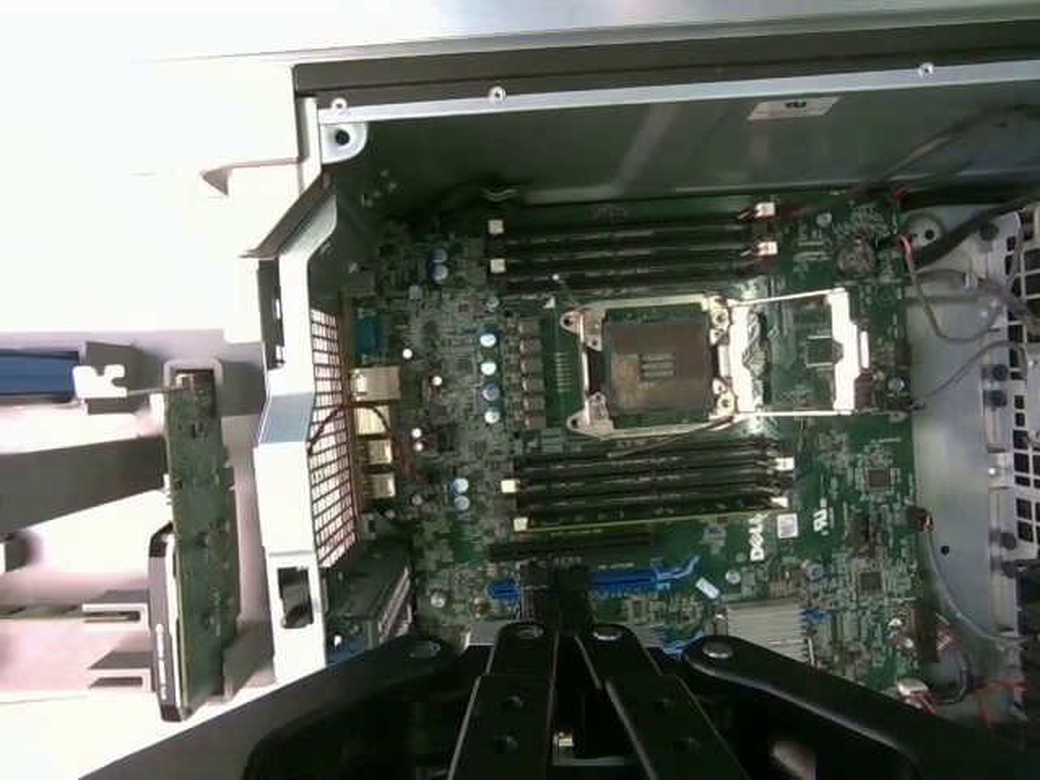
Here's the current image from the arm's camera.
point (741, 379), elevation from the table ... 1.0 in.
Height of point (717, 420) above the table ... 0.6 in.
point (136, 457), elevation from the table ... 0.9 in.
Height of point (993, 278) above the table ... 0.0 in.
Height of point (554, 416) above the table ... 0.6 in.
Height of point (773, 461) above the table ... 1.0 in.
